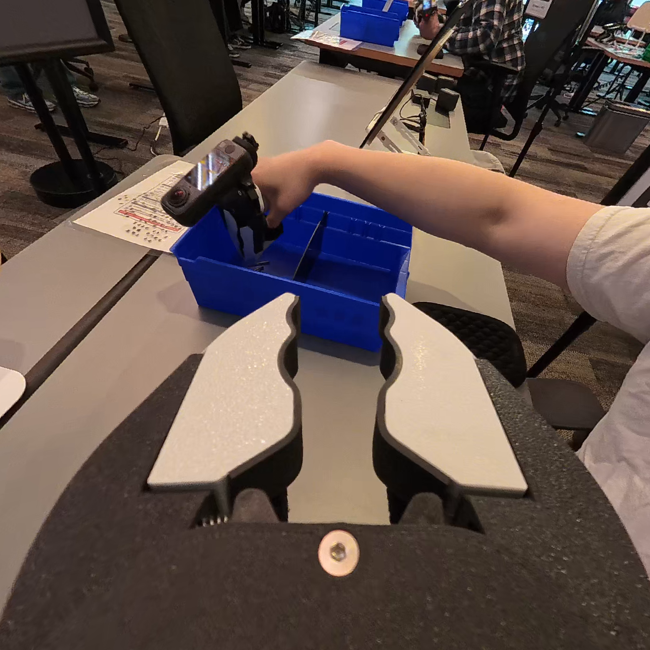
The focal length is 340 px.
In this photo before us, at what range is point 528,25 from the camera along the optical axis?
2161 mm

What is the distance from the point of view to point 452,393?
81 mm

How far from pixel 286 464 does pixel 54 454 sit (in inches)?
14.99

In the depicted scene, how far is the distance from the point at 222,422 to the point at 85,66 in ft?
13.47

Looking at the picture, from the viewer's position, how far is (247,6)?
4.60 meters

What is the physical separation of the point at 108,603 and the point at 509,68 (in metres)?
2.29

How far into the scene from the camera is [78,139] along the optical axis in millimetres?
806

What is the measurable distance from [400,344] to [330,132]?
1.12m

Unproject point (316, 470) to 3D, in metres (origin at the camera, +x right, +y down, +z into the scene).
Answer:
(-0.007, 0.151, 0.356)

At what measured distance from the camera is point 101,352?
420mm

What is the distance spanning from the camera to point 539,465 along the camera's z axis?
6.5cm

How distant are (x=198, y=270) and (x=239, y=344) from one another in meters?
0.35

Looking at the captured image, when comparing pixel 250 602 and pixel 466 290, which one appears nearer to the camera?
pixel 250 602

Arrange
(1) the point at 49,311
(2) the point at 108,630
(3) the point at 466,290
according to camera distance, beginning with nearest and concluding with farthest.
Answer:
(2) the point at 108,630 < (1) the point at 49,311 < (3) the point at 466,290

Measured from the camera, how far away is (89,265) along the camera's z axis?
0.51 meters

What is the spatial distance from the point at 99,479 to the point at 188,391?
0.94 inches

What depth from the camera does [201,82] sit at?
3.641 feet

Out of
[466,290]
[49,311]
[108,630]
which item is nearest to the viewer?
[108,630]

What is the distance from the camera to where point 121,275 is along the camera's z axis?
50.6cm

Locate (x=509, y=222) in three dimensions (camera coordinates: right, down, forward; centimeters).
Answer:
(21.1, -11.8, 36.7)

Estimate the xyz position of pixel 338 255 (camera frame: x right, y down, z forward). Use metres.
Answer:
(0.027, -0.124, 0.583)
